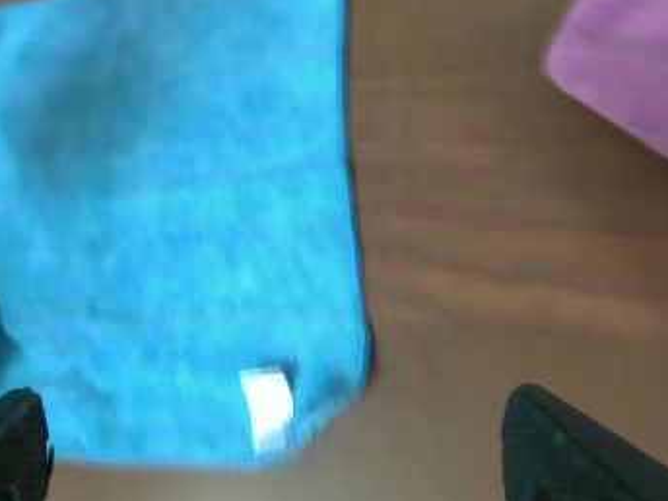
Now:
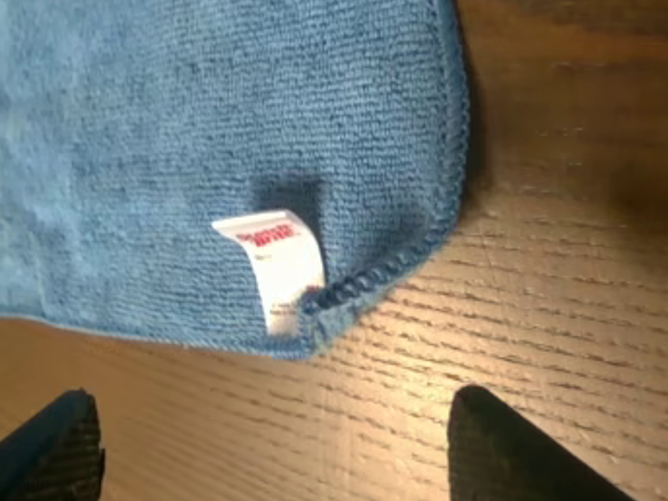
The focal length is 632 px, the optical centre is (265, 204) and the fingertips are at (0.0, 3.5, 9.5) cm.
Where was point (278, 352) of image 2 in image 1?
[260, 461]
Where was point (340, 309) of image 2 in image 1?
[308, 422]
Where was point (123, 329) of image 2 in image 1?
[152, 459]
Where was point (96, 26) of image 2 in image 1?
[175, 278]
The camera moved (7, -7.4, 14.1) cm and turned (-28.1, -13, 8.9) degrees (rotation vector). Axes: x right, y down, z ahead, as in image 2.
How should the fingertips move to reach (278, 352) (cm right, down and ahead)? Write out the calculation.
In image 1: (260, 461)
Lens distortion: small
Without the rotation = (260, 461) rotated by (28.1, 13, -8.9) degrees = (418, 127)
Parallax in y = 127 - 352 = -225 px
Pixels from centre = 127 - 204 = -77 px
Depth = (focal length · move down - pixels from centre · move ahead) / parallax = (632 · (-7.4) - (-77) · 14.1) / (-225) = (-4676.8 - (-1085.7)) / (-225) = -3591.1 / (-225) = 16.0 cm
Right of the camera = (x - centre x) · depth / focal length = (278 - 265) · 16.0 / 632 = 0.3 cm
Down from the camera = (y - centre y) · depth / focal length = (352 - 204) · 16.0 / 632 = 3.7 cm
Offset = (right, down, depth) - fingertips = (0.3, 3.7, 16.0) - (0.0, 3.5, 9.5) = (0.3, 0.2, 6.5) cm
Is that point where the fingertips would close? no
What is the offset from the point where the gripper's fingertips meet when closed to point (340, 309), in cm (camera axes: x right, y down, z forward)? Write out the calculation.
In image 1: (308, 422)
Lens distortion: small
Without the rotation = (308, 422) rotated by (28.1, 13, -8.9) degrees = (464, 85)
Parallax in y = 85 - 309 = -224 px
Pixels from centre = 85 - 204 = -119 px
Depth = (focal length · move down - pixels from centre · move ahead) / parallax = (632 · (-7.4) - (-119) · 14.1) / (-224) = (-4676.8 - (-1677.9)) / (-224) = -2998.9 / (-224) = 13.4 cm
Right of the camera = (x - centre x) · depth / focal length = (340 - 265) · 13.4 / 632 = 1.6 cm
Down from the camera = (y - centre y) · depth / focal length = (309 - 204) · 13.4 / 632 = 2.2 cm
Offset = (right, down, depth) - fingertips = (1.6, 2.2, 13.4) - (0.0, 3.5, 9.5) = (1.6, -1.3, 3.9) cm
Is that point where the fingertips would close? no
